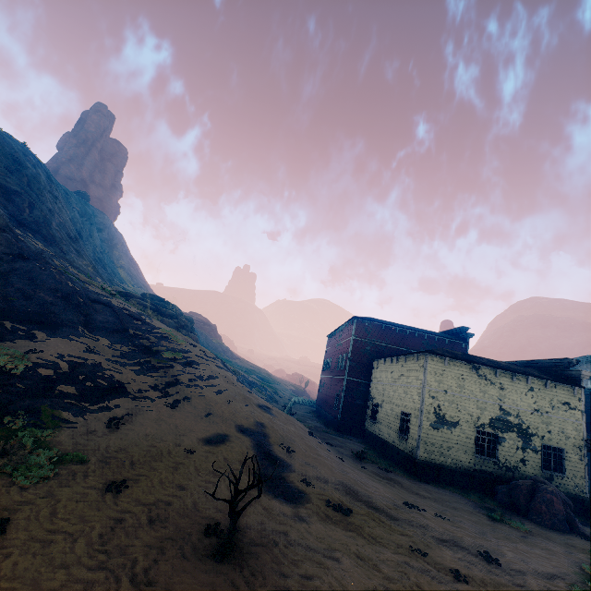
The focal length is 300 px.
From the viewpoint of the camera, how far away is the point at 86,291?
790 inches

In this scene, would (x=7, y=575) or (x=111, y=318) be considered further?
(x=111, y=318)

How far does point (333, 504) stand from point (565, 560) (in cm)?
819

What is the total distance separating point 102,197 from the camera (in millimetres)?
78375

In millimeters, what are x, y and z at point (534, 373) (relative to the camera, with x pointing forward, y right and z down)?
(18812, 15197, 4968)

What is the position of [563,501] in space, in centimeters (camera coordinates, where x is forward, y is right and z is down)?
(1403, 1274, 980)

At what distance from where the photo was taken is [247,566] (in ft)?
19.5

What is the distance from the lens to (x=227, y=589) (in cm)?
522

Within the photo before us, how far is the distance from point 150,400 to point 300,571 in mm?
10405

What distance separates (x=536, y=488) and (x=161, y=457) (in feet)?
56.9

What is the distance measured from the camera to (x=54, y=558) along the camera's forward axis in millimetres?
5070

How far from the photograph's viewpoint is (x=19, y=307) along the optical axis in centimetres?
1527

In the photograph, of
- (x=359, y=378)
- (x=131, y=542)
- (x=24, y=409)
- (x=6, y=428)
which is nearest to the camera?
(x=131, y=542)

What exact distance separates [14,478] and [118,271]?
6246cm

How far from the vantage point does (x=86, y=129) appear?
7462 cm

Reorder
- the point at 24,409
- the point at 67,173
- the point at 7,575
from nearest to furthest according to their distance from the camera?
the point at 7,575, the point at 24,409, the point at 67,173

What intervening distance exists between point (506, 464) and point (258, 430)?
14554mm

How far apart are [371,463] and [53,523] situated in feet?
53.7

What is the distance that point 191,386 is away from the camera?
53.9 feet

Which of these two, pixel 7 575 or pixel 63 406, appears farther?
pixel 63 406

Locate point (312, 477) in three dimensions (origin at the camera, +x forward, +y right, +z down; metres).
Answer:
(11.50, 0.66, 7.10)

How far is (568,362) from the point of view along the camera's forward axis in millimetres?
19422
